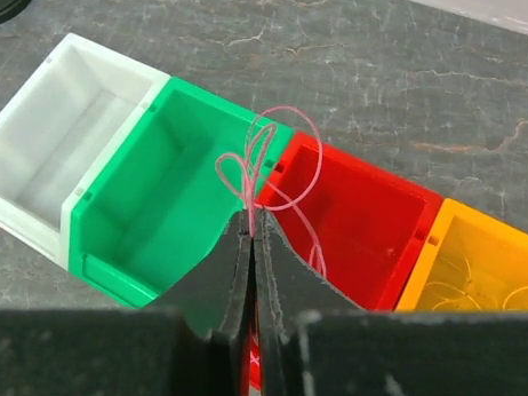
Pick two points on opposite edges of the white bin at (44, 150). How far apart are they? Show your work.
True size ≈ 18.4 cm
Edges: (6, 229), (104, 46)
Size in the image = √((104 - 6)² + (229 - 46)²) = 208 px
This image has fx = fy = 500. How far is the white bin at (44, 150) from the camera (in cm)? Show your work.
Depth = focal length · true size / size in the image = 500 · 18.4 / 208 = 44.2 cm
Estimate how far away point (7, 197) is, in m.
0.47
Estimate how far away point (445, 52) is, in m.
0.50
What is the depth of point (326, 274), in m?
0.41
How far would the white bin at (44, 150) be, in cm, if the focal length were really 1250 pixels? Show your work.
Depth = focal length · true size / size in the image = 1250 · 18.4 / 208 = 110.6 cm
